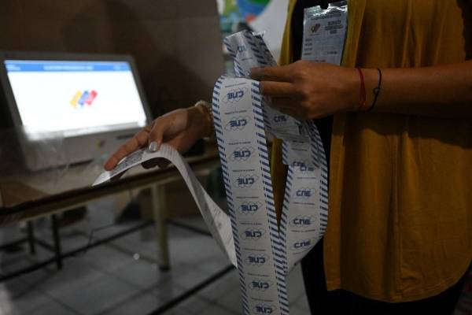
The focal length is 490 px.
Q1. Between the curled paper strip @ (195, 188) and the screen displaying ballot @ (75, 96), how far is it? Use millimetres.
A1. Approximately 649 mm

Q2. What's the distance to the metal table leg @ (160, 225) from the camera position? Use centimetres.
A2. Approximately 193.2 cm

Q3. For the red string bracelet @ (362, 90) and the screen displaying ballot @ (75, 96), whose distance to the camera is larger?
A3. The screen displaying ballot

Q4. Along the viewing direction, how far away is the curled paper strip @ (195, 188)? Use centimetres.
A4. Approximately 75.1 cm

